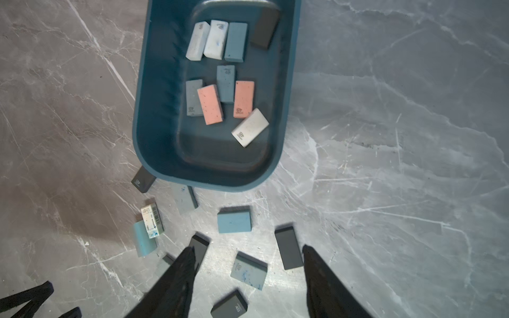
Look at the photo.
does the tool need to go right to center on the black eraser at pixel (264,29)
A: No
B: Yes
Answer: B
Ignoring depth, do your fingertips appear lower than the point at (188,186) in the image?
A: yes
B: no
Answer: A
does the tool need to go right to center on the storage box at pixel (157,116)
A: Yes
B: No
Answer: B
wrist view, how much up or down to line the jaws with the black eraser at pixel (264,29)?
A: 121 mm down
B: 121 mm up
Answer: B
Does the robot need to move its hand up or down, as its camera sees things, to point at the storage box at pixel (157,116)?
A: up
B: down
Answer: A
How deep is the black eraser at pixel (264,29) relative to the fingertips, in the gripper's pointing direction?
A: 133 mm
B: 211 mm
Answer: B
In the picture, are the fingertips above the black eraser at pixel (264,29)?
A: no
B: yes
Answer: A
